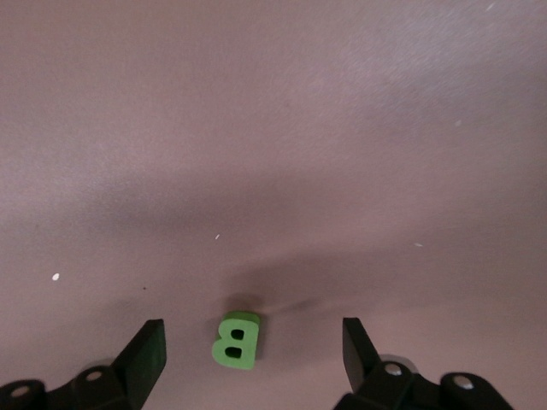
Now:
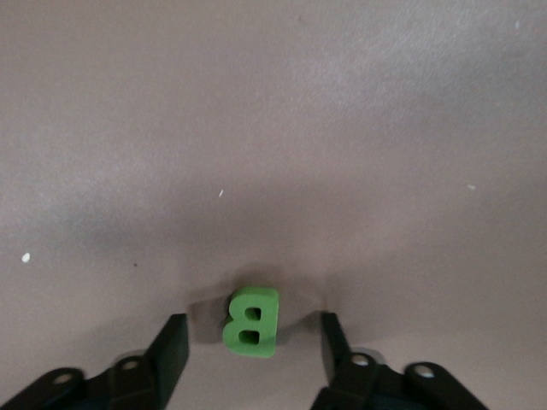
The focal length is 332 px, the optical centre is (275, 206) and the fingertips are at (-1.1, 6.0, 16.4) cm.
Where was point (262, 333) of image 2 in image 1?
[244, 350]
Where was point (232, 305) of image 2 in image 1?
[221, 325]
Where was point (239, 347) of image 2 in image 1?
[225, 359]
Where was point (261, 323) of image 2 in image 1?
[243, 342]
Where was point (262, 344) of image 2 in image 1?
[244, 359]
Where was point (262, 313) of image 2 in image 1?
[245, 334]
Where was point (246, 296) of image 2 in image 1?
[233, 320]
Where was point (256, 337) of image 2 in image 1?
[239, 352]
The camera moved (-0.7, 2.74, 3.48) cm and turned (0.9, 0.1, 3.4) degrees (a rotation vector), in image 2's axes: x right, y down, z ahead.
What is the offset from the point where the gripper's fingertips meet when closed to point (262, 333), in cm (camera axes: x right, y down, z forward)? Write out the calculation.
In image 1: (244, 350)
Lens distortion: small
With the camera's turn undone = (244, 350) rotated by (-0.9, -0.1, -3.4) degrees = (252, 358)
Parallax in y = 358 - 333 = 25 px
Pixels from centre = 358 - 206 = 152 px
Depth = (focal length * move down - pixels from centre * move ahead) / parallax = (332 * 2.74 - 152 * 3.48) / 25 = (909.68 - 528.96) / 25 = 380.72 / 25 = 15.2 cm
Right of the camera = (x - centre x) * depth / focal length = (262 - 275) * 15.2 / 332 = -0.6 cm
Down from the camera = (y - centre y) * depth / focal length = (333 - 206) * 15.2 / 332 = 5.8 cm
From the fingertips = (right, down, depth) - fingertips = (-0.6, 5.8, 15.2) - (-1.1, 6.0, 16.4) = (0.5, -0.2, -1.2) cm
If I closed now, would that point be between the fingertips? yes
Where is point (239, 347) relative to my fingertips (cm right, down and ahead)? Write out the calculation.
In image 1: (225, 359)
Lens distortion: small, but the shift is too small to rely on once the turn is undone
Estimated depth ≈ 15.2 cm
Right of the camera = (x - centre x) * depth / focal length = (239 - 275) * 15.2 / 332 = -1.6 cm
Down from the camera = (y - centre y) * depth / focal length = (347 - 206) * 15.2 / 332 = 6.5 cm
From the fingertips = (right, down, depth) - fingertips = (-1.6, 6.5, 15.2) - (-1.1, 6.0, 16.4) = (-0.5, 0.5, -1.2) cm
If I closed now, would that point be between the fingertips? yes
